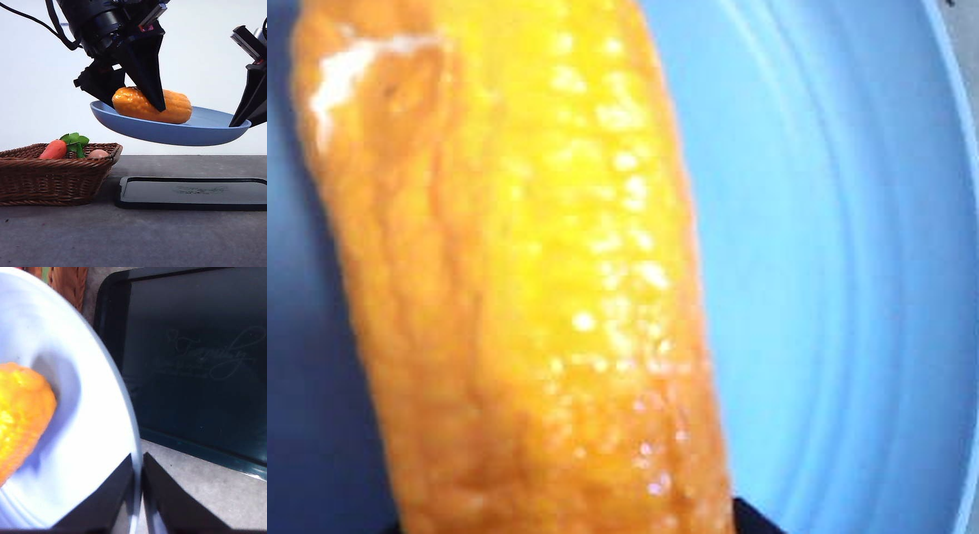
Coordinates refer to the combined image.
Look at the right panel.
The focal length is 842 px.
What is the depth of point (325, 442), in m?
0.14
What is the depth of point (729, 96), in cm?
18.0
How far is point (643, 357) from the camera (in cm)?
9.9
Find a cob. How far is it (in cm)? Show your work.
Position in the image: (535, 339)
Endpoints: (369, 378), (701, 303)
Size in the image = √((701 − 369)² + (378 − 303)²) = 340 px
Physical size ≈ 4.2 cm
Depth = focal length × physical size / size in the image = 842 × 4.2 / 340 = 10.4 cm
